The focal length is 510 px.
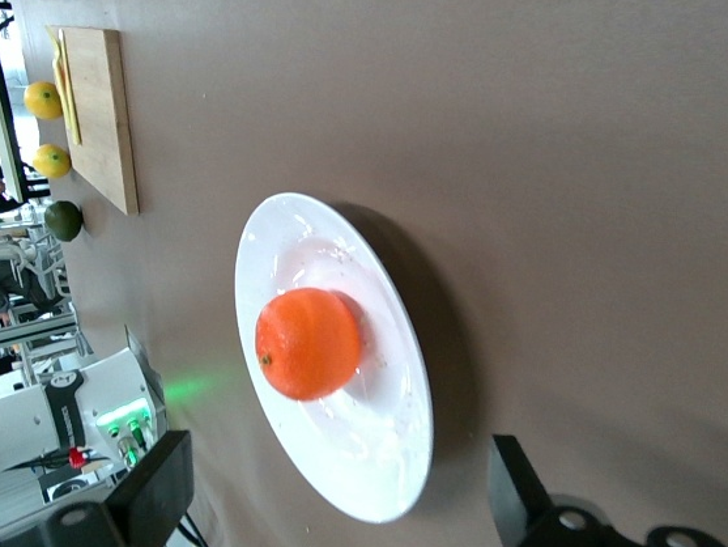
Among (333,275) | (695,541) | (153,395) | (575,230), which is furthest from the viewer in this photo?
(153,395)

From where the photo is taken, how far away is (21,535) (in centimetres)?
10.8

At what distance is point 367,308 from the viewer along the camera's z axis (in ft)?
1.085

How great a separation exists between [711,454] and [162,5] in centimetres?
56.4

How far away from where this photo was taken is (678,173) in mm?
176

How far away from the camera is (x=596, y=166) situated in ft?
0.651

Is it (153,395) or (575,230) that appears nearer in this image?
(575,230)

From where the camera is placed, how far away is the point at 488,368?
0.879ft

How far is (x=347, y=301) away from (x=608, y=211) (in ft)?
0.624

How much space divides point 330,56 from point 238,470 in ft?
1.626

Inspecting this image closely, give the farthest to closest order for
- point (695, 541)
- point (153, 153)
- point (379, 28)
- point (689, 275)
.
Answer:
point (153, 153)
point (379, 28)
point (689, 275)
point (695, 541)

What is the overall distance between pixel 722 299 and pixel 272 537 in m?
0.543

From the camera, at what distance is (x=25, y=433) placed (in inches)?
30.82

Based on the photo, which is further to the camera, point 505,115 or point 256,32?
point 256,32

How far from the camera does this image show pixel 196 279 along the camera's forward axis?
0.587 meters

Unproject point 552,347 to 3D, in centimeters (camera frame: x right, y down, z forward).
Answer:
(8.8, 3.4, 23.4)

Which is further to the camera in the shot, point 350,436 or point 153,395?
point 153,395

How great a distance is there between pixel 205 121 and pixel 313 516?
0.385m

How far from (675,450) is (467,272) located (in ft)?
0.393

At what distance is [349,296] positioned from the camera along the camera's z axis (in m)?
0.345

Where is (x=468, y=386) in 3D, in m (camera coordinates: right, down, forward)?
(0.059, 0.063, 0.283)

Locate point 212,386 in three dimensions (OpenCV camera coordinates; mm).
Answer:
(-185, 138, 627)

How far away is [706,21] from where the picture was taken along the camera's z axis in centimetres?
15.9
